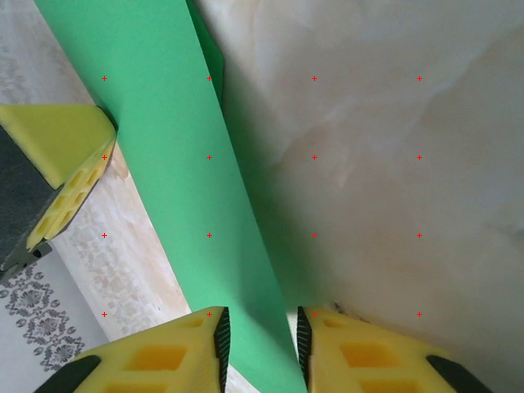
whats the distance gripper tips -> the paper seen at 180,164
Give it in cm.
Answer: 6.1 cm.
